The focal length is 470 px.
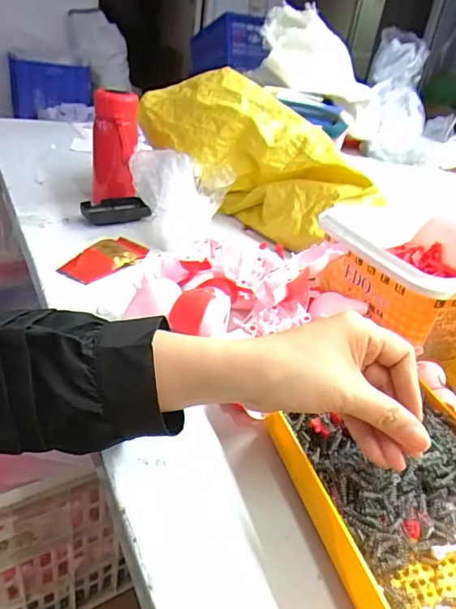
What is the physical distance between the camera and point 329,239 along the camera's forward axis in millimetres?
551

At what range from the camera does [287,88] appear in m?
1.414

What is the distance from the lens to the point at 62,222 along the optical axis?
71.8cm

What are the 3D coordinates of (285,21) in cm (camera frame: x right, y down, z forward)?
(15.6, -77.1, 127.5)

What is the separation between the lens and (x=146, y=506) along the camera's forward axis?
318 millimetres

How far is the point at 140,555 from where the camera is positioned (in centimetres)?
28.8

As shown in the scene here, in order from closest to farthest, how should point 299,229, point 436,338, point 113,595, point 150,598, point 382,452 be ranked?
point 150,598, point 382,452, point 436,338, point 299,229, point 113,595

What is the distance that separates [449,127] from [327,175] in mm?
1198

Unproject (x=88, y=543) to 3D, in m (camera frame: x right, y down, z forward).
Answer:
(-0.259, 0.445, 0.871)

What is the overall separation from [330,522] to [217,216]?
638mm

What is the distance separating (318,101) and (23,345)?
1340 millimetres

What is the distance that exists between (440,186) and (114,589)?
140.2 centimetres

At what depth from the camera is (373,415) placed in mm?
283

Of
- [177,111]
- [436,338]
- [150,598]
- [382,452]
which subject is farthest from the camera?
[177,111]

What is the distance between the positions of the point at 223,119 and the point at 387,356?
59.0cm

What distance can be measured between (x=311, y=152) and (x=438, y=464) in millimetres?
547

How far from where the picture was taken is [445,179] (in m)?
1.467

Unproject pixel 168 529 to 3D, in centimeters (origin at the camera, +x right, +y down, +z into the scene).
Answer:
(-3.9, 14.8, 30.6)

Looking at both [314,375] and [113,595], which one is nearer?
[314,375]

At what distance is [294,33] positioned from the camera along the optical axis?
129.0 cm

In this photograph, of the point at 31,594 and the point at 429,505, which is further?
the point at 31,594

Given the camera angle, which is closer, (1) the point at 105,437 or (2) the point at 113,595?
(1) the point at 105,437

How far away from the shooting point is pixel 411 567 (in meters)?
0.289
